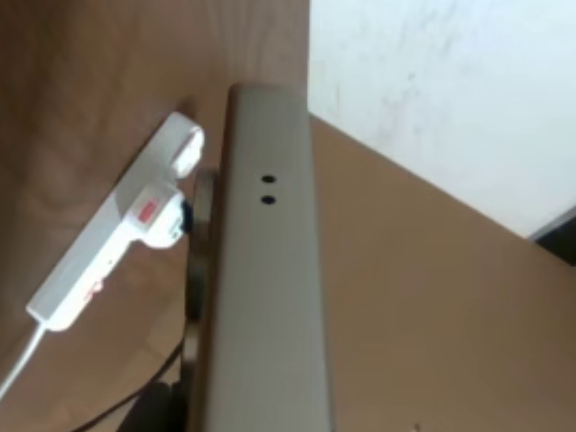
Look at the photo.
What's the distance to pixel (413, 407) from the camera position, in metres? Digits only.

0.930

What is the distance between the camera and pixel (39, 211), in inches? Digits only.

18.9

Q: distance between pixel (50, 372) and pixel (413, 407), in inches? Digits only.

18.3

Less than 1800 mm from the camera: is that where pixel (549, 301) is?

yes

